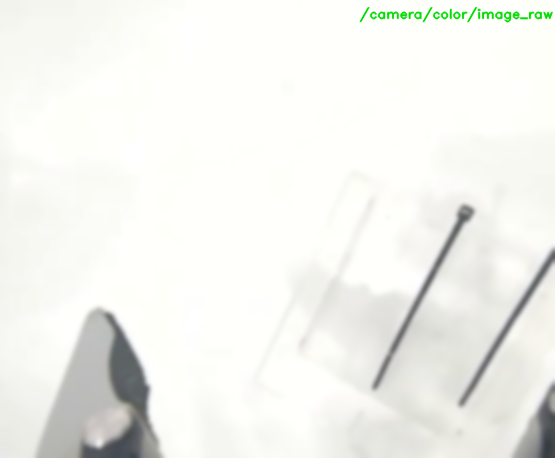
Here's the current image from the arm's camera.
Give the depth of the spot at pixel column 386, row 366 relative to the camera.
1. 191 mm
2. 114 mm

1

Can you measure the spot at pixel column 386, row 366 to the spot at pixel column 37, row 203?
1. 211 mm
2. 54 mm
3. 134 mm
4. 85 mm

1

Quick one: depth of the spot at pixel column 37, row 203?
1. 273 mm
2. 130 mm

1

